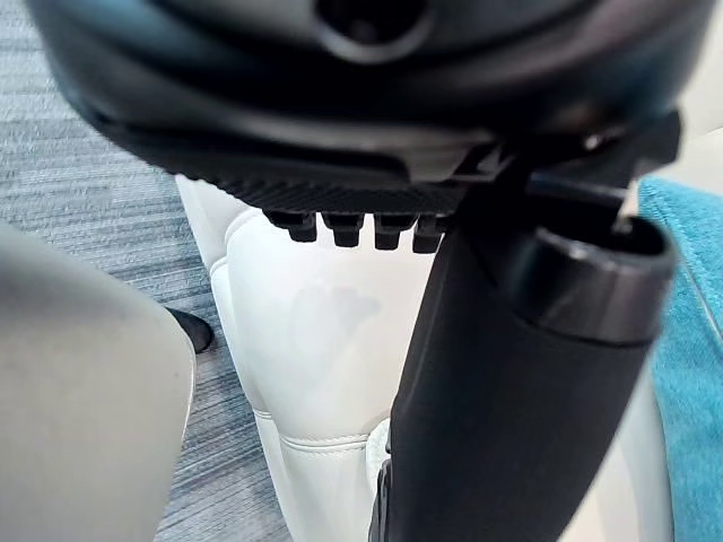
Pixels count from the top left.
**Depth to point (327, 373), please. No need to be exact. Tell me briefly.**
The camera's distance to point (327, 373) comes out to 23 cm.

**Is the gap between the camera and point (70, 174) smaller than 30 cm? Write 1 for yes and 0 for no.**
0

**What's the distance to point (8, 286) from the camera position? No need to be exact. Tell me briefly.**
The distance from the camera to point (8, 286) is 14 cm.

